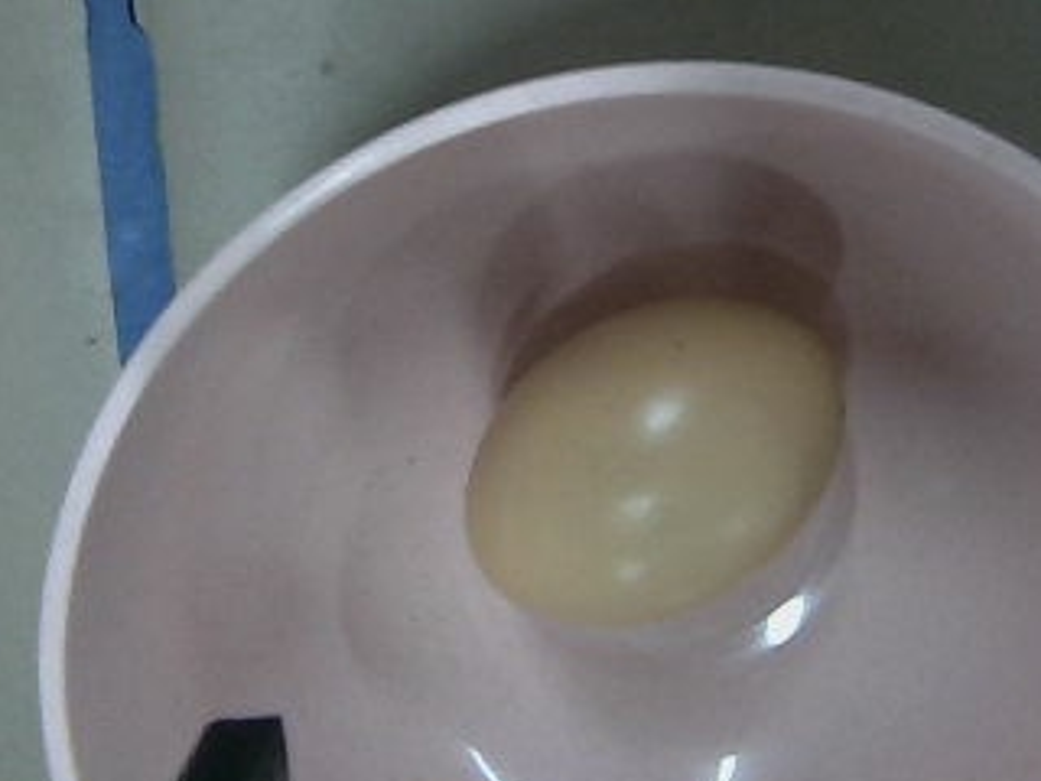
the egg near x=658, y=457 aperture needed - 5.0 centimetres.
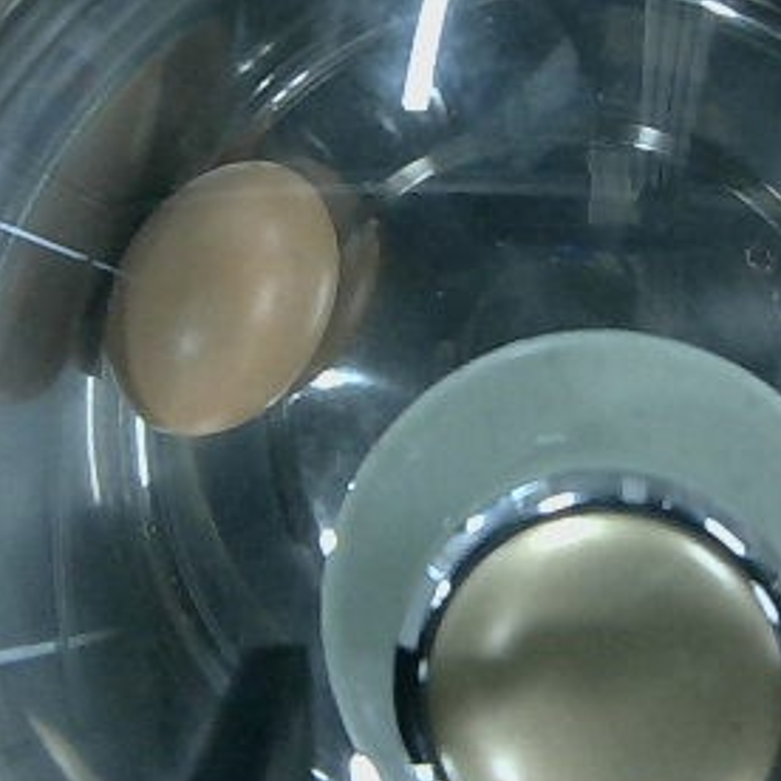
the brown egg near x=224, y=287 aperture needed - 5.3 centimetres.
